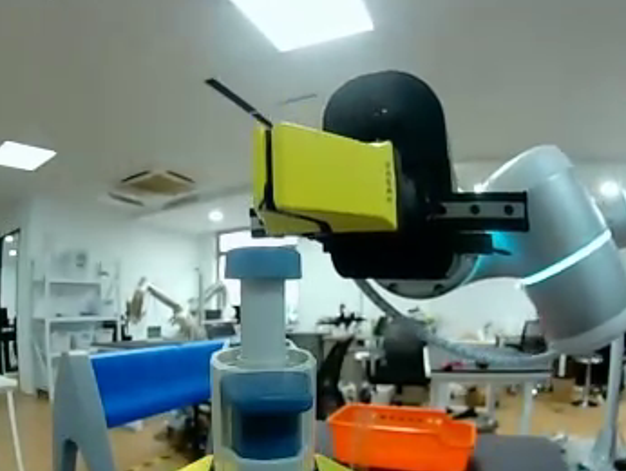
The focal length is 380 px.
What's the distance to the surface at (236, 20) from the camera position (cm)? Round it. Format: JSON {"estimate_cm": 194}
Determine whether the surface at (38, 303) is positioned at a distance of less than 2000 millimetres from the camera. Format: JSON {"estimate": false}
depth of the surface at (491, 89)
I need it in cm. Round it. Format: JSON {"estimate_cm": 257}
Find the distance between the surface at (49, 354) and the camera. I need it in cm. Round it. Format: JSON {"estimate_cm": 353}
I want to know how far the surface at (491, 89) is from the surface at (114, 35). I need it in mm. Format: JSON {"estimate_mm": 2549}
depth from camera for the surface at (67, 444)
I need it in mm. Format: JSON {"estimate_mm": 252}
